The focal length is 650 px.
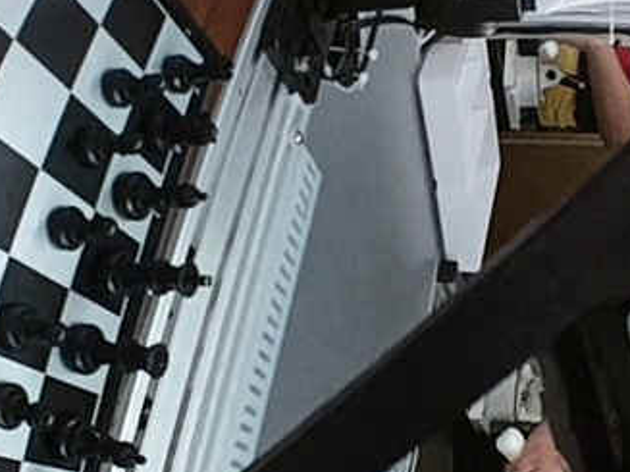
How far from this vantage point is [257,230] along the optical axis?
0.375 metres

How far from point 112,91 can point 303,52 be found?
0.649 feet

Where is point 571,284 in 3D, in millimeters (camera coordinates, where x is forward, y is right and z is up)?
(60, 25, -4)

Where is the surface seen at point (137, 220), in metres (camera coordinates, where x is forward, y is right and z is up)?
(0.255, -0.071, 0.007)

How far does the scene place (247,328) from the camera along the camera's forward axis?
1.211 ft

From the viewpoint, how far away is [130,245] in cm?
25.1

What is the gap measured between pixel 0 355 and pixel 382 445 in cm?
16.5

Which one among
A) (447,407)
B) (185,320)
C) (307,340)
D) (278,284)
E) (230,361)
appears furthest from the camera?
(307,340)

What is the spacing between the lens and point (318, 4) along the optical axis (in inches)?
16.56

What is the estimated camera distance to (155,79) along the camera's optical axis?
253 mm

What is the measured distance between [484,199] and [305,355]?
18.77 inches

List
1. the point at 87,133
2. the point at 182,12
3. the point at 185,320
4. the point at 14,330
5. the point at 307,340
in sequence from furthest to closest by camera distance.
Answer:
the point at 307,340 → the point at 185,320 → the point at 182,12 → the point at 87,133 → the point at 14,330

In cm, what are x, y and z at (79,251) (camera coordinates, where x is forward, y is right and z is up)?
(22.4, -8.5, -0.5)

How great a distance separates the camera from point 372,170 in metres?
0.566

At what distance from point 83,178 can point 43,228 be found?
0.088 feet

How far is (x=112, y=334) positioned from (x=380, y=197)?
1.233ft

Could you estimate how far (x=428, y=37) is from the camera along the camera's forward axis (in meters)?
0.708

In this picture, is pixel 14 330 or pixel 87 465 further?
pixel 87 465

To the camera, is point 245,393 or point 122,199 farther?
point 245,393

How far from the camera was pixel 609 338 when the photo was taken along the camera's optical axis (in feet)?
0.217

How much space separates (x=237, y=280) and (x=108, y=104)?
149 mm

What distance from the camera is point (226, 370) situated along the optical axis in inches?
13.69

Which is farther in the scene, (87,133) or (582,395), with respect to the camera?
(87,133)
